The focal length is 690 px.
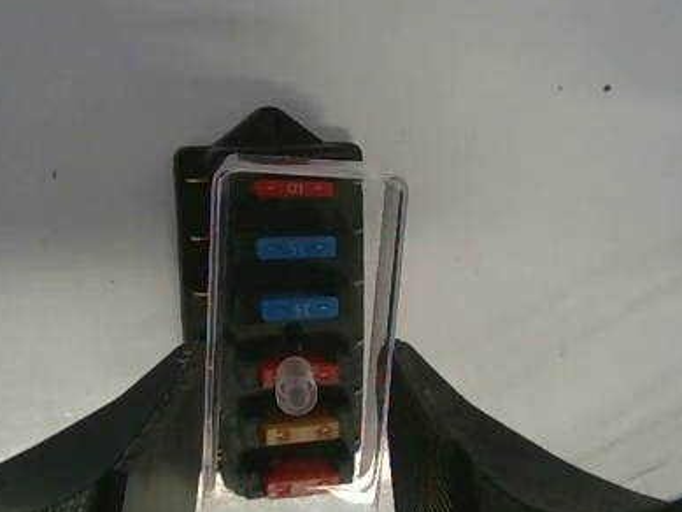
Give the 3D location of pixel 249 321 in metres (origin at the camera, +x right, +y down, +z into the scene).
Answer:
(-0.020, 0.014, 0.148)

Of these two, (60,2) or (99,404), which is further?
(99,404)

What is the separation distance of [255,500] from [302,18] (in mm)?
127

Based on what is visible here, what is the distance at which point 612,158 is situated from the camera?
0.742ft

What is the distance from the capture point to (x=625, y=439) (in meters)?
0.248

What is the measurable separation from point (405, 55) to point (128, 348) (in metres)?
0.116

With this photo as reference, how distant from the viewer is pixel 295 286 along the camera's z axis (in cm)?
15.1

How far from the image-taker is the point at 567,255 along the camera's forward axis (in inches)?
8.97

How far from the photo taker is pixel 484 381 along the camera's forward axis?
0.228 metres

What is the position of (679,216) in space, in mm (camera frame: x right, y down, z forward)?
(114, -13, 238)

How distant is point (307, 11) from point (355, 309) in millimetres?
88

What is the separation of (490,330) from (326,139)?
8.2 cm

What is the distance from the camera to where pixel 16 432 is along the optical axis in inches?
7.40

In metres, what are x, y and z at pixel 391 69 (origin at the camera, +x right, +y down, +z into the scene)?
(0.014, -0.054, 0.200)

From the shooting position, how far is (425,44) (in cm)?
20.2

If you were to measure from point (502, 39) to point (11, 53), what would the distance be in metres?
0.138

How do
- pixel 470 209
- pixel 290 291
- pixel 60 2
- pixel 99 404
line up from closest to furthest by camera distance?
1. pixel 290 291
2. pixel 60 2
3. pixel 99 404
4. pixel 470 209

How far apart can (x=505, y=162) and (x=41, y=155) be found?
13.6cm

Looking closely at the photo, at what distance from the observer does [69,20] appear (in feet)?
0.571

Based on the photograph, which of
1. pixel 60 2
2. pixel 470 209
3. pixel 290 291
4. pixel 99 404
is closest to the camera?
pixel 290 291

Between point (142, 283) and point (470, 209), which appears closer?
point (142, 283)

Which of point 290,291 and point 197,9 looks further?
point 197,9

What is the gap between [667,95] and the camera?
228 mm
